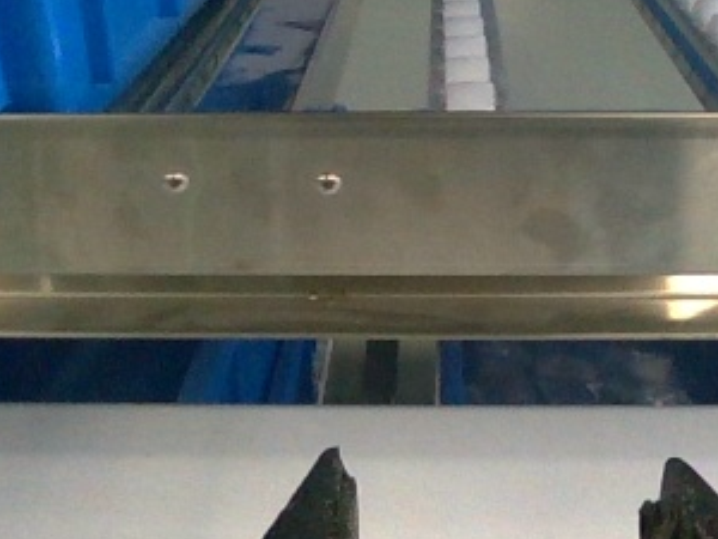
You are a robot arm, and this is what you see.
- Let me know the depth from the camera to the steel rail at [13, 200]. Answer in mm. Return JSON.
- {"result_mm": 360}
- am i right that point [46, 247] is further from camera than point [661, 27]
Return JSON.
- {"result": false}
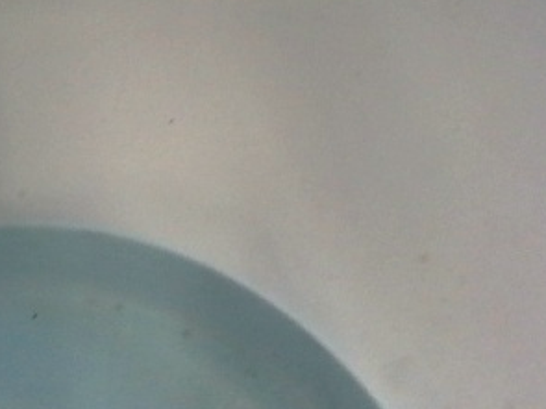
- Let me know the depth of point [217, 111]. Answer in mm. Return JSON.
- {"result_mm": 212}
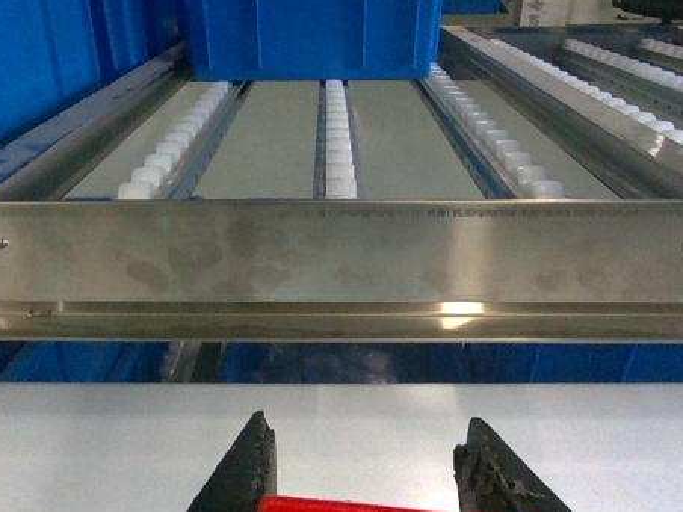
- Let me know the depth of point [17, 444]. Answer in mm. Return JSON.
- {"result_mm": 411}
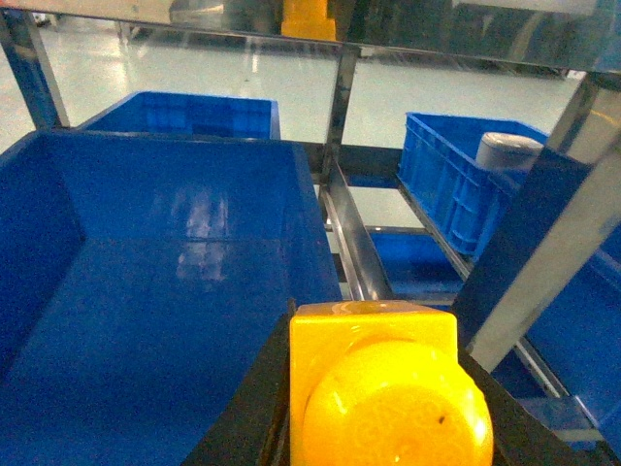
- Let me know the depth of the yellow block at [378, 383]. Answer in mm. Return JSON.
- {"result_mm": 61}
